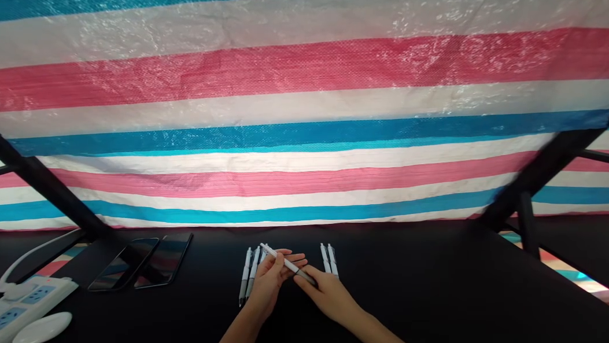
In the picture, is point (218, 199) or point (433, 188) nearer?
point (218, 199)

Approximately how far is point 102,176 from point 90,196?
0.526 feet

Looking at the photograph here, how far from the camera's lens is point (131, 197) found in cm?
39.5

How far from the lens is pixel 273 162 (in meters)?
0.353

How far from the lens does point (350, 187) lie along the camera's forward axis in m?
0.406

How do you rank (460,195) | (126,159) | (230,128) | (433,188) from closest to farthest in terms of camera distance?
1. (230,128)
2. (126,159)
3. (433,188)
4. (460,195)

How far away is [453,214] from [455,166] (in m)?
0.256

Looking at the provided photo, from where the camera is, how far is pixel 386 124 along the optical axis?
1.042 feet

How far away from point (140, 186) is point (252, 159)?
0.254m

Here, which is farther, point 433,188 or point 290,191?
point 433,188

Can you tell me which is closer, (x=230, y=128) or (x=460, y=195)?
(x=230, y=128)

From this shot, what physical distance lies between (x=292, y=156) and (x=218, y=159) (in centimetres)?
15.3

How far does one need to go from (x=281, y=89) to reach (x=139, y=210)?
532mm

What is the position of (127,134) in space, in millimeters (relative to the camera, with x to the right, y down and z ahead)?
(-319, -88, 298)

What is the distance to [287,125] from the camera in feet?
0.978

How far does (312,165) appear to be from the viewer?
35.6cm

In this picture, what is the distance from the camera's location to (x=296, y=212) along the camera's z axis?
460 millimetres

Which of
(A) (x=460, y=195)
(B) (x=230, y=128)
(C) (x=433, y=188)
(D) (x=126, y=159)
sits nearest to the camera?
(B) (x=230, y=128)

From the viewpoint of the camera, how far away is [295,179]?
0.377m

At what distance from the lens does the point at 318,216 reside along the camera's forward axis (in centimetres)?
48.2

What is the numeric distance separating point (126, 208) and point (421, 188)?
75.5 centimetres

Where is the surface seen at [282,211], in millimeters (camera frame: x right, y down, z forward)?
(-57, 133, 451)

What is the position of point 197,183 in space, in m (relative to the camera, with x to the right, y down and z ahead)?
(-0.229, 0.035, 0.367)
